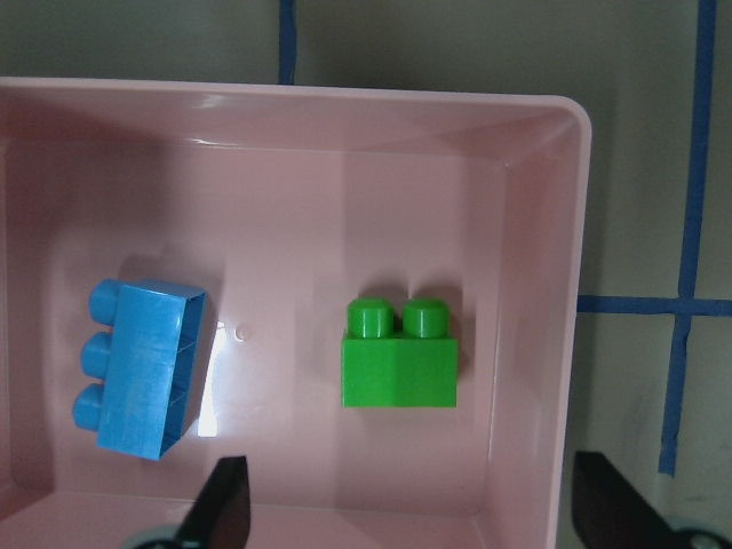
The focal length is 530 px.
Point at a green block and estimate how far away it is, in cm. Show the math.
Position in the image: (405, 368)
Endpoints: (342, 352), (456, 352)
Size in the image = 456 - 342 = 114 px
True size: about 6.2 cm
Distance = focal length * true size / size in the image = 530 * 6.2 / 114 = 28.8 cm
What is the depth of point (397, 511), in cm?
33.2
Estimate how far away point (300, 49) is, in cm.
30.7
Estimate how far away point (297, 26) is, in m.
0.306
